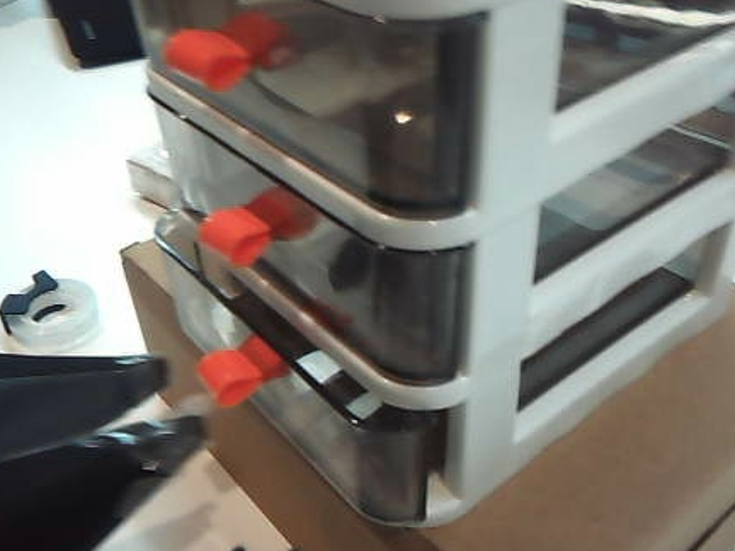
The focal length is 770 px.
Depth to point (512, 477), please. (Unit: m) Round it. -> 0.24 meters.
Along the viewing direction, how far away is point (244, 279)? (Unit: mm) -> 234 millimeters.
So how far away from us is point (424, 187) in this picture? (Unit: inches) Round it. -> 6 inches.
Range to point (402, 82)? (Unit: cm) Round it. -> 15 centimeters.
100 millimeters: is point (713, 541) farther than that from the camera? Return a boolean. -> True
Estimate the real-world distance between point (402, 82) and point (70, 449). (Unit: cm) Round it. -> 12 centimeters.
